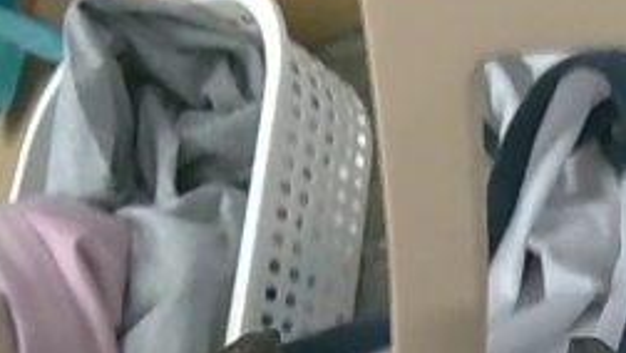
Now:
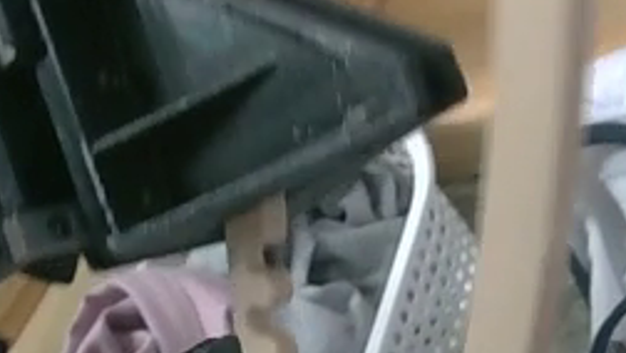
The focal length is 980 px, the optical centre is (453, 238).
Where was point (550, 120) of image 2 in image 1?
moved
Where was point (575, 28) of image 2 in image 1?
moved
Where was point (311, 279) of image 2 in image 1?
[179, 186]
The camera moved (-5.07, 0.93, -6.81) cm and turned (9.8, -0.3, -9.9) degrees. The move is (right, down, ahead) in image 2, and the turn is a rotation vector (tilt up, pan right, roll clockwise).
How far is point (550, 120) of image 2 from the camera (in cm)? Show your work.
In image 1: it moved, so can't triangulate
Depth: about 16.0 cm
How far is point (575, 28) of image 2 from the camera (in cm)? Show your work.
In image 1: it moved, so can't triangulate
Depth: about 15.7 cm
